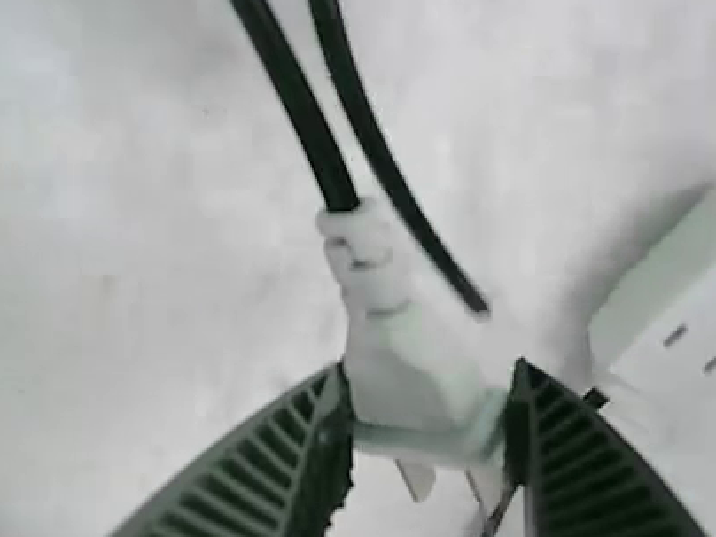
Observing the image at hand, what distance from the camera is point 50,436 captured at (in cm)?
23.2

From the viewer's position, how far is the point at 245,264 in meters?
0.194

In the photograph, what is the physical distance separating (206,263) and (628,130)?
0.102m

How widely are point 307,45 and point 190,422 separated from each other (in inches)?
4.37

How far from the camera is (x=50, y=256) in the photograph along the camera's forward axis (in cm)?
20.0

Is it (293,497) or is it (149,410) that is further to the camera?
(149,410)

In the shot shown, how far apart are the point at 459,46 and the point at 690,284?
0.229ft

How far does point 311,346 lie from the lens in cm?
20.4

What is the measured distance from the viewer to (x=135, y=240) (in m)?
0.194

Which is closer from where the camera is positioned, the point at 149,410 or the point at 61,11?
the point at 61,11

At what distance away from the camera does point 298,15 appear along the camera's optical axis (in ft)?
0.526

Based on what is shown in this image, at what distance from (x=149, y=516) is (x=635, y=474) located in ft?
0.193

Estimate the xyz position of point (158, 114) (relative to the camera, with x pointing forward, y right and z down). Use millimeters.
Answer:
(176, -43, -33)

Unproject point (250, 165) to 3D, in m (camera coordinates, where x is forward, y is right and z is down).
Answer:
(0.180, -0.024, -0.023)

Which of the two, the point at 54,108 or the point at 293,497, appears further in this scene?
the point at 54,108

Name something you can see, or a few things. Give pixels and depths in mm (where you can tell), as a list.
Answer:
- white two-prong plug (396, 355)
- white outlet block (715, 289): 164 mm

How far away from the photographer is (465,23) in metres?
0.156

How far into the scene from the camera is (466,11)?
15.5 cm
